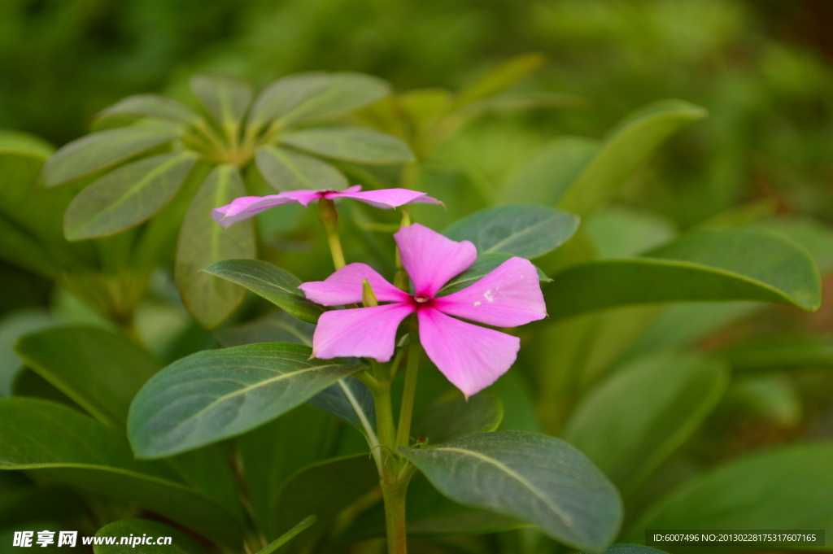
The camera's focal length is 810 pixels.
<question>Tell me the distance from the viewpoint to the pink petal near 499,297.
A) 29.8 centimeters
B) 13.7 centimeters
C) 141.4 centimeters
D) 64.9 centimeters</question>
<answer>B</answer>
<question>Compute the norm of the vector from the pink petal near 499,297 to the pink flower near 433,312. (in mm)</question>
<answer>12 millimeters.</answer>
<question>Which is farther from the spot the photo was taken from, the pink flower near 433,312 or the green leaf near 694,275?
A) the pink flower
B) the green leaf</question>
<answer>B</answer>
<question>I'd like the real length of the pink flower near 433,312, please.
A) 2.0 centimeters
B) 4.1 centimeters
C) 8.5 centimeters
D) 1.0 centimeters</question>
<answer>B</answer>
